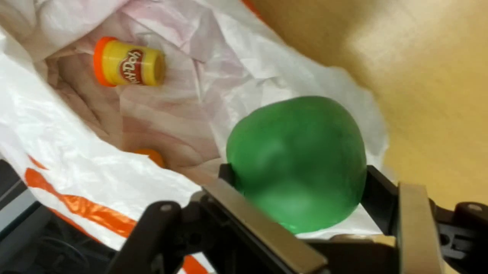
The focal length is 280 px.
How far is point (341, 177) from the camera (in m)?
0.14
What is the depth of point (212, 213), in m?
0.11
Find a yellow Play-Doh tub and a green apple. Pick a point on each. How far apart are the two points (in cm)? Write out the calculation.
Yellow Play-Doh tub: at (150, 62), depth ~ 27.7 cm
Green apple: at (297, 152), depth ~ 13.4 cm
Difference in the image plane ~ 14.4 cm
Depth difference = 27.7 - 13.4 = 14.3 cm
Total distance = sqrt(difference in the image plane**2 + depth difference**2) = sqrt(14.4**2 + 14.3**2) = 20.3 cm
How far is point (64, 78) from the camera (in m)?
0.34
